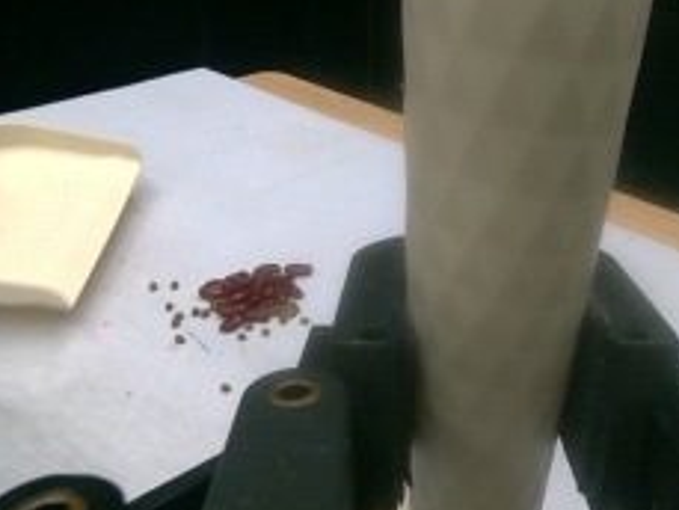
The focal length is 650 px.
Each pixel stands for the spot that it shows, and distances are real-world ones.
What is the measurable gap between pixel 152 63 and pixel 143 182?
1.05 m

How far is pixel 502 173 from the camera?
6.5cm

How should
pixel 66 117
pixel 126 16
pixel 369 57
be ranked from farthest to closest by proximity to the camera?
pixel 369 57 > pixel 126 16 > pixel 66 117

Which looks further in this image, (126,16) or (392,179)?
(126,16)

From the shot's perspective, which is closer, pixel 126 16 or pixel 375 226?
pixel 375 226

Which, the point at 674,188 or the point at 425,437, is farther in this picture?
the point at 674,188

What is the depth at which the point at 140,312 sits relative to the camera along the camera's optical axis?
37.7cm

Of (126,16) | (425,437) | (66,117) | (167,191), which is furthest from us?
(126,16)

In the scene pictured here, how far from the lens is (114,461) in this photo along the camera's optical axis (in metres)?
0.29

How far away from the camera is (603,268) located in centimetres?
9.1

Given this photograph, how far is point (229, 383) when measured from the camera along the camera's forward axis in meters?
0.33

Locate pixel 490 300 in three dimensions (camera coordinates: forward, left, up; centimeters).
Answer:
(7.4, -1.8, -0.5)

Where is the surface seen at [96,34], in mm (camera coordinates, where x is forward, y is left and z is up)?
(1343, 469, 432)

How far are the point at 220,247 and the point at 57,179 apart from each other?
0.13 metres

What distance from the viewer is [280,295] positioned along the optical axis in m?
0.39

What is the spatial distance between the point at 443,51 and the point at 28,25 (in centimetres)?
135.8

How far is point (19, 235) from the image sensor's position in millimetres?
414

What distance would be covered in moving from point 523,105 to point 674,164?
1.92 m

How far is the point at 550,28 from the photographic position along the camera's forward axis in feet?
0.19

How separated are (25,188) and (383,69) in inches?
53.26

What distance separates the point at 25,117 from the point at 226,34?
3.430 ft

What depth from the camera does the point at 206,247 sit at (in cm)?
43.4

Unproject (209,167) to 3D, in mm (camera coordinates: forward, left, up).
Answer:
(536, 102, 70)
